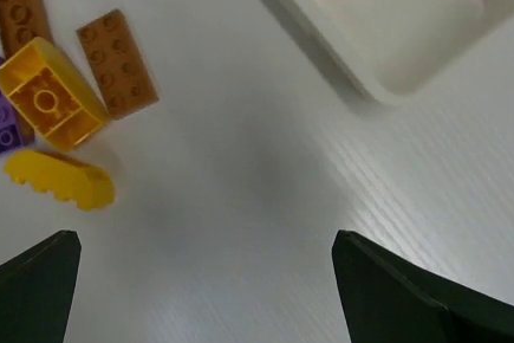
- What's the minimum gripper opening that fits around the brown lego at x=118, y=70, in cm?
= 3.2
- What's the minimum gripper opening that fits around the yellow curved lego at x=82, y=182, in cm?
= 2.5
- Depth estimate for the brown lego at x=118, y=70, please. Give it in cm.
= 29.5
